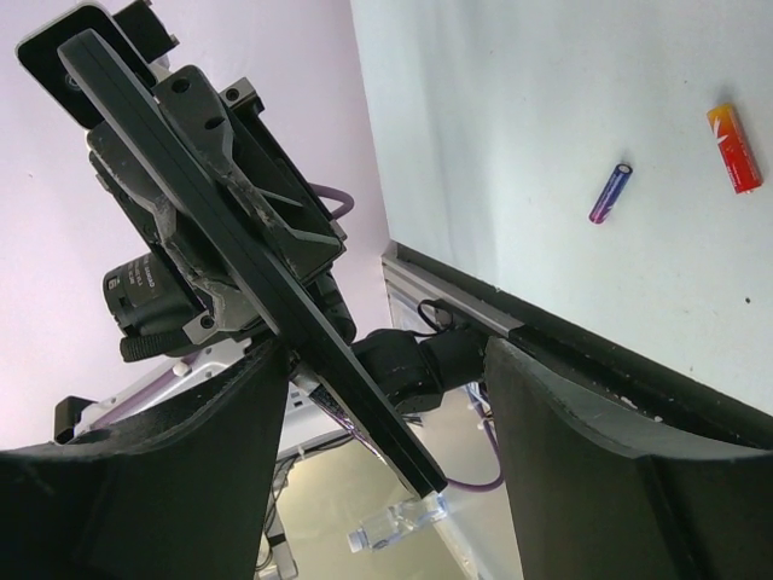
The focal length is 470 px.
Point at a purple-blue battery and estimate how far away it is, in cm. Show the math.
Pixel: (619, 178)
Edges: (595, 222), (626, 165)
Span in pixels = sqrt((626 - 595)^2 + (222 - 165)^2) = 65 px
Real span ≈ 4.1 cm
Depth = focal length * real span / span in pixels = 470 * 4.1 / 65 = 29.6 cm
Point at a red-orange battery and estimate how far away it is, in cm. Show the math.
Pixel: (728, 132)
Edges: (718, 106), (750, 189)
Span in pixels = sqrt((750 - 718)^2 + (189 - 106)^2) = 89 px
Real span ≈ 4.3 cm
Depth = focal length * real span / span in pixels = 470 * 4.3 / 89 = 22.7 cm
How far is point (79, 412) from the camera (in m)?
0.39
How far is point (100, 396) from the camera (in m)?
0.71
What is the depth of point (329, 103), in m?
0.70
